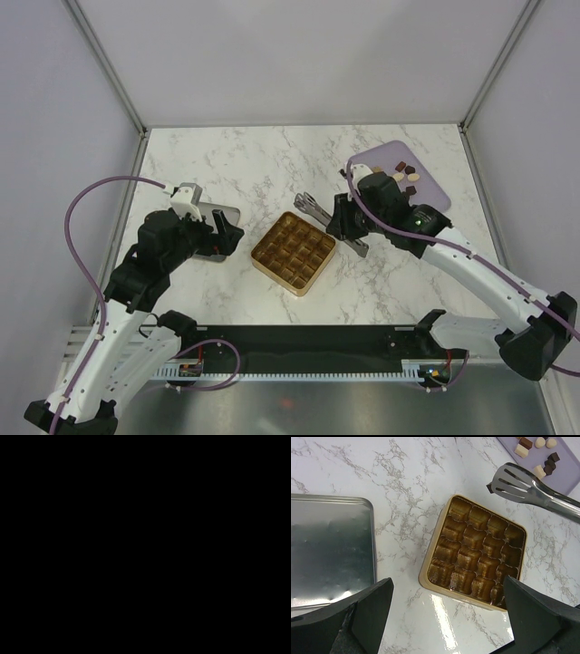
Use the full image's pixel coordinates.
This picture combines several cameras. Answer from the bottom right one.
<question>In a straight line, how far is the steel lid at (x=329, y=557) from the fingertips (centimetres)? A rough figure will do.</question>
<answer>About 26 centimetres from the steel lid at (x=329, y=557).</answer>
